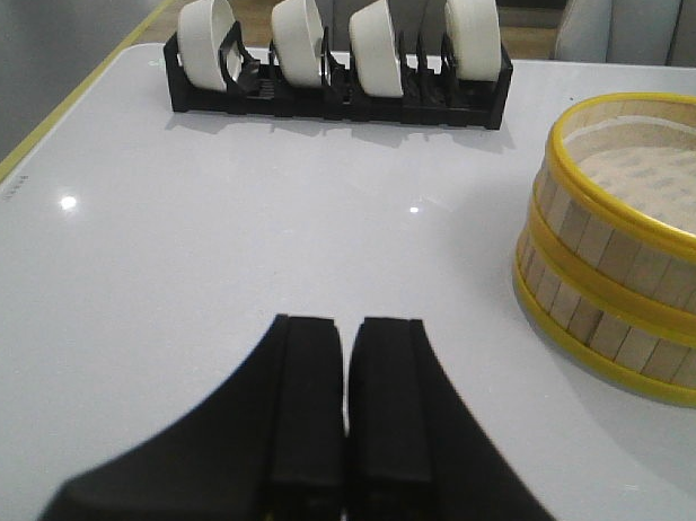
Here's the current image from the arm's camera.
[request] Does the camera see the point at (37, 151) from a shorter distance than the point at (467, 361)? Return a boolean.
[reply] False
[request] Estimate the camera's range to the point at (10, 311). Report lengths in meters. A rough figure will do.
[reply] 0.42
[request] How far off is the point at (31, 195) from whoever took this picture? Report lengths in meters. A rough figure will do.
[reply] 0.53
